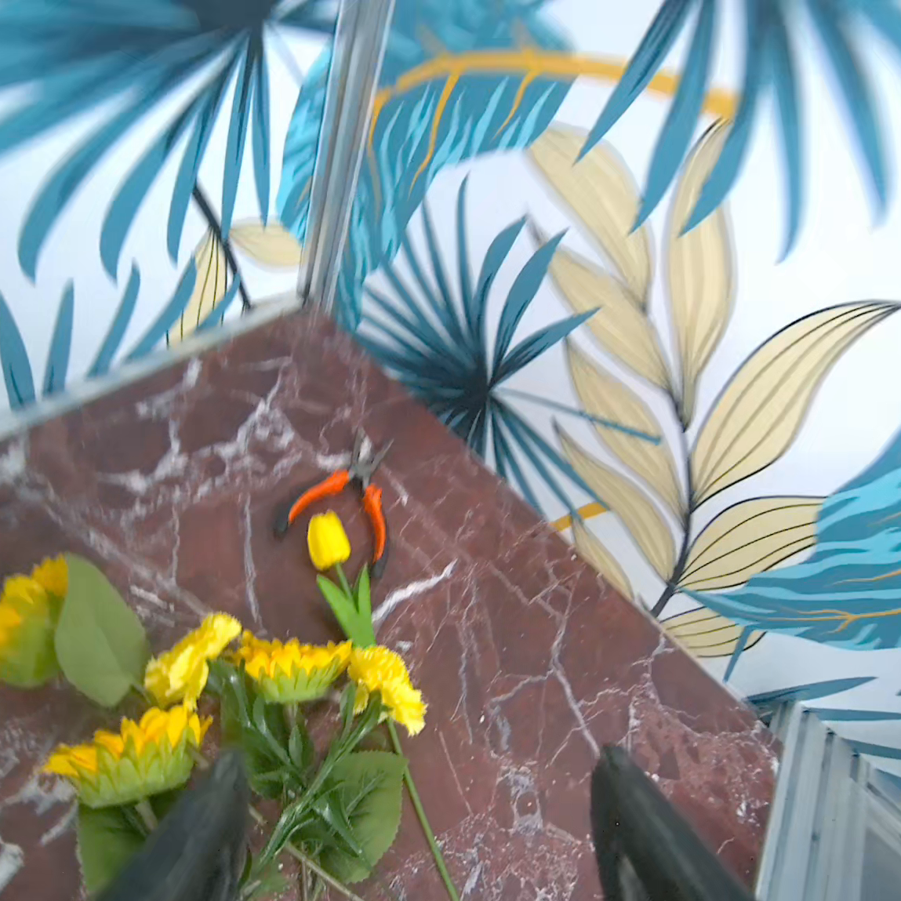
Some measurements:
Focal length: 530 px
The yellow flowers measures 44mm across.
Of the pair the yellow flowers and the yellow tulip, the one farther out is the yellow tulip.
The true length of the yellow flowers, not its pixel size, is 69mm.
